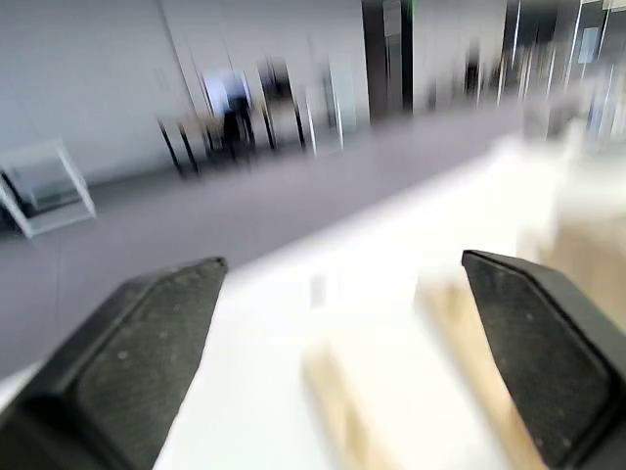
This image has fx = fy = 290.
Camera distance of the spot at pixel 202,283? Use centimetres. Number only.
8.3
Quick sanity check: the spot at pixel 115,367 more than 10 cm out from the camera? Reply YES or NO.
NO
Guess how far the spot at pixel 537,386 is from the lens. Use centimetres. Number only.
6.4
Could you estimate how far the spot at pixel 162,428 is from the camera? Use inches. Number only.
2.5
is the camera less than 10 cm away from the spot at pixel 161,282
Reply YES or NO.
YES
